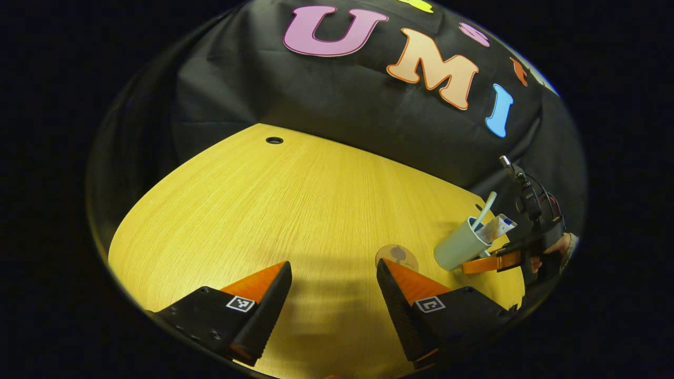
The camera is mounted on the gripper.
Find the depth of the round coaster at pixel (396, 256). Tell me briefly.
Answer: Estimated at 256 millimetres.
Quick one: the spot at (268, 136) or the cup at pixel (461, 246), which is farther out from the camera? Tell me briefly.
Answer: Looks like the spot at (268, 136).
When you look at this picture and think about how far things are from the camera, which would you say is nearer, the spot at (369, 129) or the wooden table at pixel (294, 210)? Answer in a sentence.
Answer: The wooden table at pixel (294, 210) is nearer.
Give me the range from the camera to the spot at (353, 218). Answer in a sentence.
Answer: That's 301 millimetres.
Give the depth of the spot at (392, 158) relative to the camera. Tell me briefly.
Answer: Looks like 594 millimetres.
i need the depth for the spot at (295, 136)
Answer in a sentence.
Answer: That's 525 millimetres.
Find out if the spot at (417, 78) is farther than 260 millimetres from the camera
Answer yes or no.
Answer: Yes
